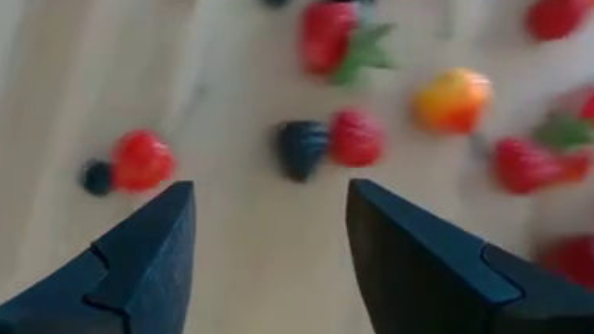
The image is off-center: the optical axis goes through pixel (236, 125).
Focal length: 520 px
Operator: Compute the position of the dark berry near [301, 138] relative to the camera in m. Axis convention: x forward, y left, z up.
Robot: (0.216, -0.029, -0.007)
